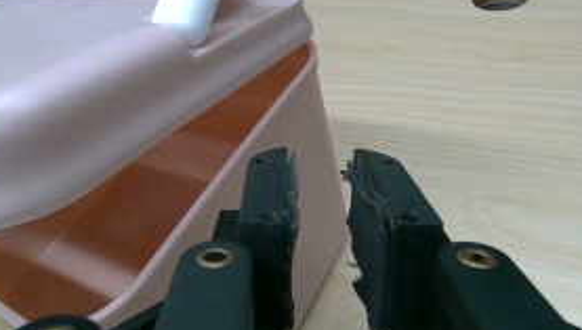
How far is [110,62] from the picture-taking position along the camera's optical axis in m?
0.128

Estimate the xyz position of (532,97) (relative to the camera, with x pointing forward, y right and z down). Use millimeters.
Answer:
(328, 173, -48)

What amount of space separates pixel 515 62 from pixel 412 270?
34.1cm

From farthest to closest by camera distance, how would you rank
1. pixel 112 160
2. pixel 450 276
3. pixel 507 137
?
pixel 507 137
pixel 112 160
pixel 450 276

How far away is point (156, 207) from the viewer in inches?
13.14

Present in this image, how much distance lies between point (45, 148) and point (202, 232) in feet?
0.164

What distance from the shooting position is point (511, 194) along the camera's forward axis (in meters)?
0.274

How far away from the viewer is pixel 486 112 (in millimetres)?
328

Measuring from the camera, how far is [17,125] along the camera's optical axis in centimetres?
10.9

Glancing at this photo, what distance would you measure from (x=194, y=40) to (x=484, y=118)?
0.792ft

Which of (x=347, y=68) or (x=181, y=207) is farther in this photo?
(x=347, y=68)

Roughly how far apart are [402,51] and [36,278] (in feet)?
1.124

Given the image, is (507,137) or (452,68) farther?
(452,68)

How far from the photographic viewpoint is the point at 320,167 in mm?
216

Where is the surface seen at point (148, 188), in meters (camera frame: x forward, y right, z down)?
(0.350, -0.111, 0.018)

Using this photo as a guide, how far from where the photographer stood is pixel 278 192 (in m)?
0.085

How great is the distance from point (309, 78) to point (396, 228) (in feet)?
0.409

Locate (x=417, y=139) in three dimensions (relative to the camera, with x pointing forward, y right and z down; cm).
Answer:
(32.4, 8.9, -1.8)

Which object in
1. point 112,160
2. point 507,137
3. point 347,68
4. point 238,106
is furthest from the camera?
point 347,68

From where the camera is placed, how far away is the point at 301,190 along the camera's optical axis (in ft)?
0.669

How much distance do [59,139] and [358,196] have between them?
78mm

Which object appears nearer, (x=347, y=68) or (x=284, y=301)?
(x=284, y=301)

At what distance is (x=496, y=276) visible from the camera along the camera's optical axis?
66mm
